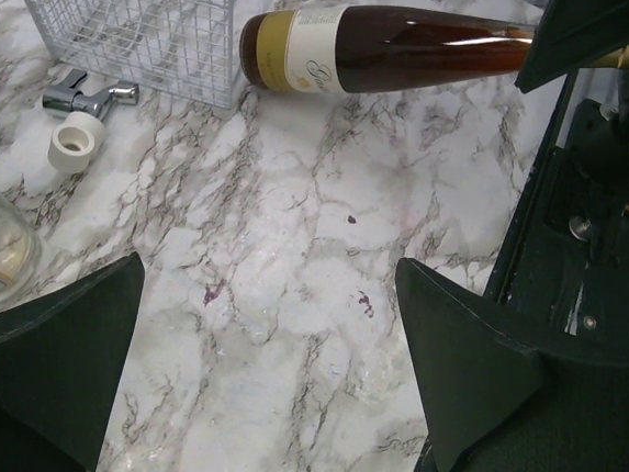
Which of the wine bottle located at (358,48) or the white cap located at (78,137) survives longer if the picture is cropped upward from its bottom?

the wine bottle

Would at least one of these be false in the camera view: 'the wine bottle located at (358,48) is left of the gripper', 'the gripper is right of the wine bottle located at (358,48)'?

yes

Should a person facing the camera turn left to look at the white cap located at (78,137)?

no

